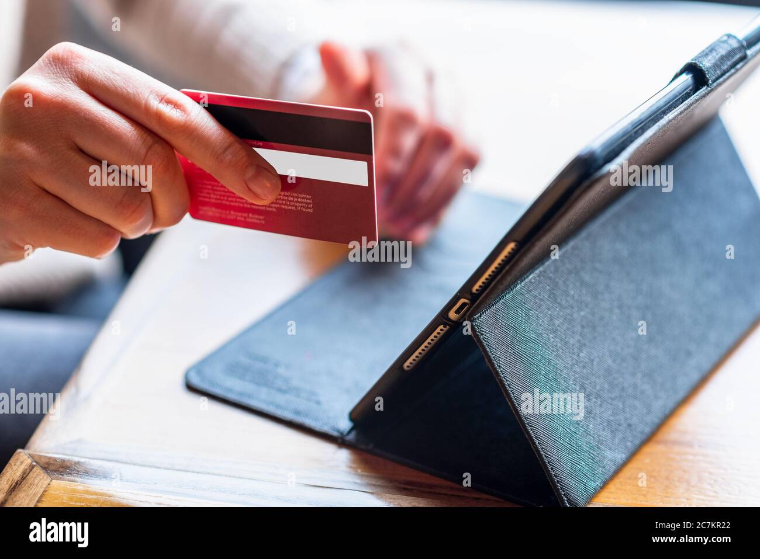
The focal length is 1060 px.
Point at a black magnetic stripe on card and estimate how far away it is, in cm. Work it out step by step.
Location: (296, 128)
Edge pixels: (206, 108), (372, 141)
Size in the image = sqrt((372 - 206)**2 + (141 - 108)**2) = 169 px
Real size ~ 6.7 cm
Distance = focal length * real size / size in the image = 1060 * 6.7 / 169 = 42.0 cm
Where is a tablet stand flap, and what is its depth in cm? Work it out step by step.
Location: (350, 324)
Edge pixels: (232, 402), (519, 208)
Size in the image = sqrt((519 - 232)**2 + (402 - 208)**2) = 346 px
Real size ~ 17.6 cm
Distance = focal length * real size / size in the image = 1060 * 17.6 / 346 = 53.9 cm
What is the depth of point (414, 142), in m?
0.623
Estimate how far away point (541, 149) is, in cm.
73.2
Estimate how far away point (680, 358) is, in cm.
49.1
